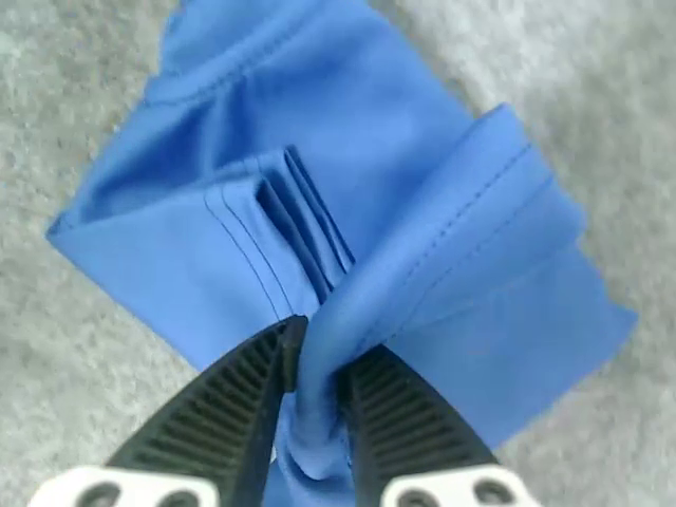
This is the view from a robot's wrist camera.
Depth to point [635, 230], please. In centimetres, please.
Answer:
It's roughly 18.5 centimetres from the lens.
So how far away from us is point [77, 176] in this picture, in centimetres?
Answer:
It's 17.1 centimetres away.
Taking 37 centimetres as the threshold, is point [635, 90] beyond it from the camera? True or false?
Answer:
False.
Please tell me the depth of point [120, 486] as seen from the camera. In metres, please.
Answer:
I'd say 0.070 metres.
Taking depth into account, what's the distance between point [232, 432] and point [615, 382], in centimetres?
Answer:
18.2 centimetres
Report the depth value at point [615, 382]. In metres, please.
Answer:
0.206 metres.
